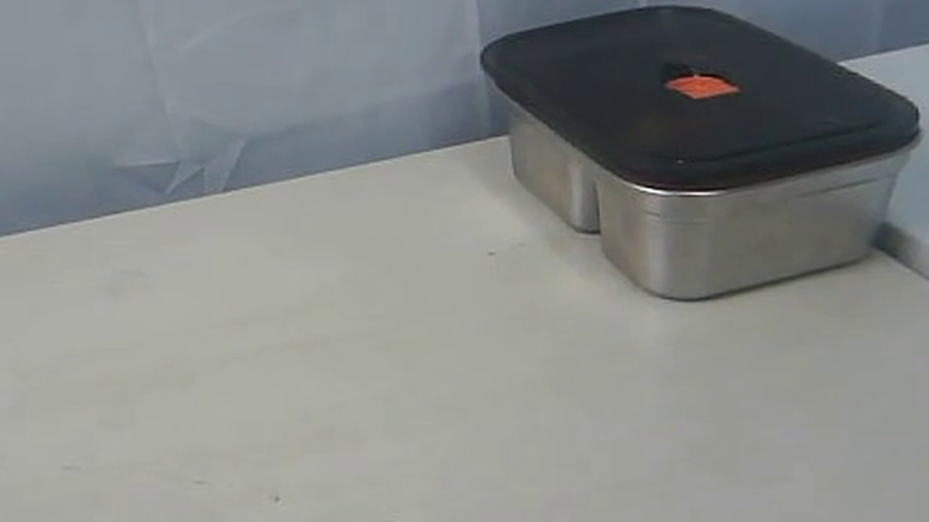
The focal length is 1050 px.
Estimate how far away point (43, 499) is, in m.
0.428
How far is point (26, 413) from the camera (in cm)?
48.3
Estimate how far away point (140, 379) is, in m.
0.495
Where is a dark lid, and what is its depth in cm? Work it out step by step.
Position in the image: (683, 97)
Opposite edges: (510, 97), (902, 97)
Span in the image = 902 - 510 = 392 px
Physical span ~ 18.3 cm
Depth = focal length * physical span / span in the image = 1050 * 18.3 / 392 = 49.0 cm
